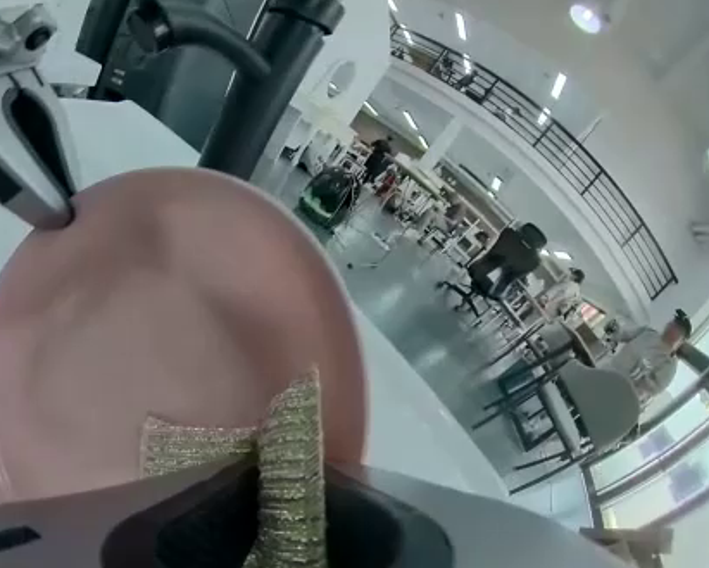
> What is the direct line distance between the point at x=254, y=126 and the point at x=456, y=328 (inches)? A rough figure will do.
96 in
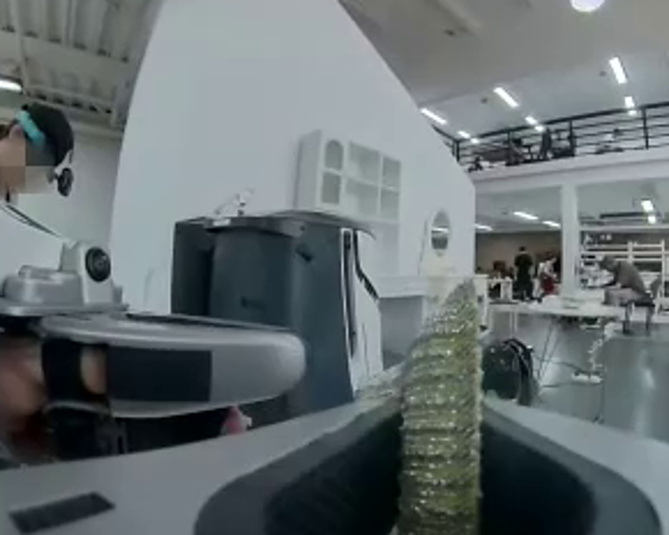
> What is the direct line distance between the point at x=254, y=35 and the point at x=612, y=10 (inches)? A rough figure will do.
230 in
